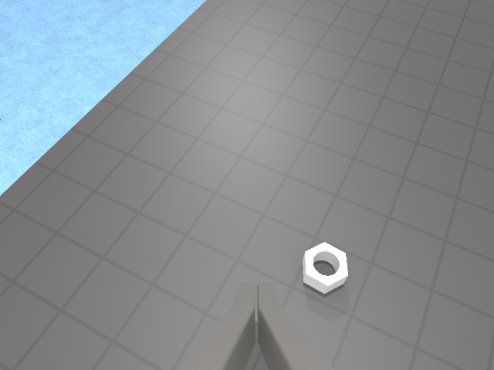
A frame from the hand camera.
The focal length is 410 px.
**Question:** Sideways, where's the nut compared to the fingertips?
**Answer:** 1.4 in to the right.

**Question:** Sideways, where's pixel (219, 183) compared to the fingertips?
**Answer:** 0.8 in to the left.

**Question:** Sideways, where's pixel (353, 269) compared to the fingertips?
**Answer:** 1.9 in to the right.

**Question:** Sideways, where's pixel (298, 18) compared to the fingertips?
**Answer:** 1.3 in to the right.

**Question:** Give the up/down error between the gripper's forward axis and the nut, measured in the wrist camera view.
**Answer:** Around 0.3 in up, I think.

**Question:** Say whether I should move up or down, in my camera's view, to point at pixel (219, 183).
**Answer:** Direction: up.

